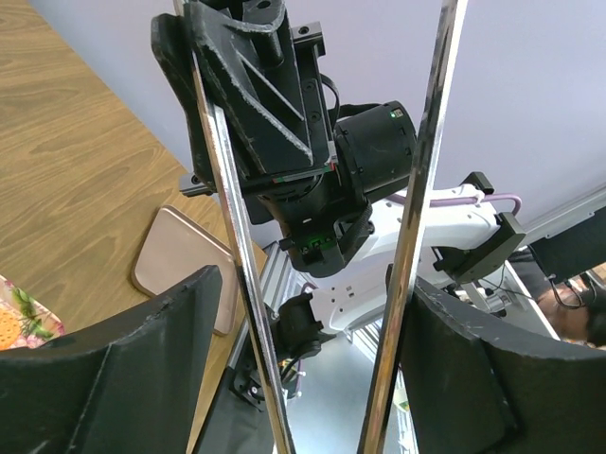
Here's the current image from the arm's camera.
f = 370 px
- depth of the surface at 581,80: 27.3 inches
- more distant: the surface at 396,59 or the surface at 13,201: the surface at 396,59
- the surface at 390,341 distance from the surface at 517,36: 30.0 inches
- viewer distance to the surface at 517,36: 26.2 inches
- the surface at 90,353 depth from viewpoint: 2.5 inches
- the surface at 524,72 depth from viewpoint: 27.3 inches
